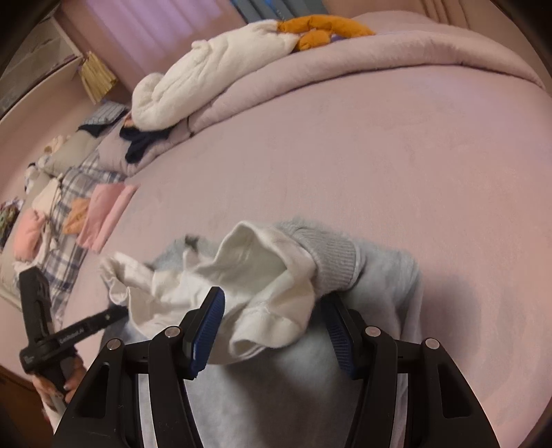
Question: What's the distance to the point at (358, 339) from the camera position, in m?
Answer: The camera is 0.072 m from the point at (358, 339).

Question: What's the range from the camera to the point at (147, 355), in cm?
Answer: About 6.3 cm from the camera.

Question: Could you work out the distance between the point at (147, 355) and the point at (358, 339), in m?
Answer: About 0.083 m.

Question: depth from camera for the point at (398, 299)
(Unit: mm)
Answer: Somewhere near 107 mm.

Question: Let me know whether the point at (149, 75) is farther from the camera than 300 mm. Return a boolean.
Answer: True

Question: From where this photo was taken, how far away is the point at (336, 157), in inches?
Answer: Close to 8.6 in.

